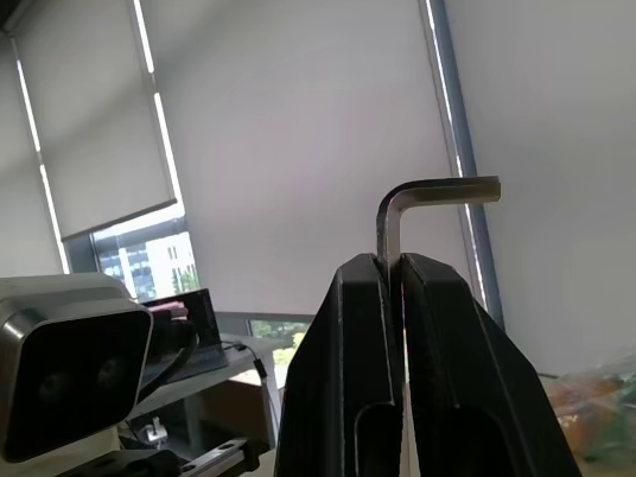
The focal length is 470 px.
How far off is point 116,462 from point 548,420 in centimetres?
14.1

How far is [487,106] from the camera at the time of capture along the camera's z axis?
88.3cm

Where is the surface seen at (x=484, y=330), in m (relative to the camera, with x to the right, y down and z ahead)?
(0.025, 0.014, 0.069)

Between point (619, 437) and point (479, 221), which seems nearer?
point (619, 437)

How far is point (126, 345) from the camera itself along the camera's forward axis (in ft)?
0.45

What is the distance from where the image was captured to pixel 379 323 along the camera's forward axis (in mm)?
69

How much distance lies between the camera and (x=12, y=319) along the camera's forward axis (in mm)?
116

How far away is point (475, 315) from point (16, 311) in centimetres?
11.1

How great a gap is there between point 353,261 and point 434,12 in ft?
3.17

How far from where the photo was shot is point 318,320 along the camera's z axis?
7.3cm

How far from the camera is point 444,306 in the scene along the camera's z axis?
2.84 inches

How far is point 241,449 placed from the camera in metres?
0.20

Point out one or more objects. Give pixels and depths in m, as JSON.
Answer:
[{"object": "loose hex key", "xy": [424, 201], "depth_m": 0.101}]

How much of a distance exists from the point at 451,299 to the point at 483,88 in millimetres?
910

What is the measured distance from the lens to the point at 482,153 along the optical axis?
90.3 centimetres

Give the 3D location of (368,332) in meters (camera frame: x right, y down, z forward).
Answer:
(0.007, 0.014, 0.067)

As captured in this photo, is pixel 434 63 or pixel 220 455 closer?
pixel 220 455

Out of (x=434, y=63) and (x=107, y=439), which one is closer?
(x=107, y=439)
